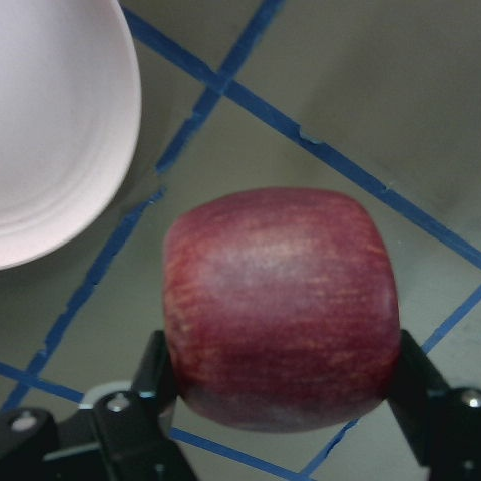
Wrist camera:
The apple at <283, 326> measures 6.6 centimeters across.
